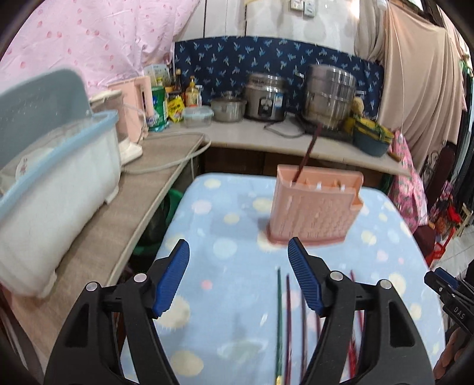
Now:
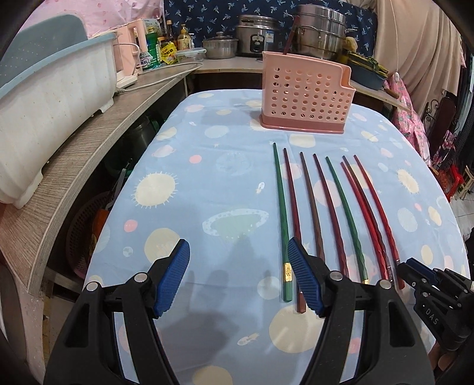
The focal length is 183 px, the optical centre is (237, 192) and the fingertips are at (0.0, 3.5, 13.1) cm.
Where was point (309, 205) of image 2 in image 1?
[302, 332]
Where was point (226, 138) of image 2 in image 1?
[234, 259]
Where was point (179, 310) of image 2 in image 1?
out of view
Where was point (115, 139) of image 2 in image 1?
[127, 257]
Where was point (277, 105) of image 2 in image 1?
[285, 228]
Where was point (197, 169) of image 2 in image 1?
[209, 297]
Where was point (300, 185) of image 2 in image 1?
[297, 314]
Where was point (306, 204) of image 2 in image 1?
[299, 332]
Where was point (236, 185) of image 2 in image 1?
[244, 316]
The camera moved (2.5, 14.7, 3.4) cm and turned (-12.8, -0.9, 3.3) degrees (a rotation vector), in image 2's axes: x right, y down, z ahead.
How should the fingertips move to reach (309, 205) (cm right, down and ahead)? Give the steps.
In image 1: (302, 332)
Lens distortion: too large to triangulate
Estimated depth ≈ 21.9 cm
Right of the camera ≈ 9.1 cm
Down from the camera ≈ 1.7 cm
From the fingertips = (right, down, depth) − fingertips = (9.1, 1.7, 21.9) − (0.0, 3.5, 13.1) = (9.1, -1.8, 8.8) cm
Between the fingers? no
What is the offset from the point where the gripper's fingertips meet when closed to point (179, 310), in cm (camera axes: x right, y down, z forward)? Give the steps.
In image 1: out of view, so can't triangulate
Estimated depth ≈ 14.2 cm
Right of the camera ≈ -5.7 cm
Down from the camera ≈ 11.4 cm
From the fingertips = (right, down, depth) − fingertips = (-5.7, 11.4, 14.2) − (0.0, 3.5, 13.1) = (-5.7, 7.9, 1.1) cm
Between the fingers? no
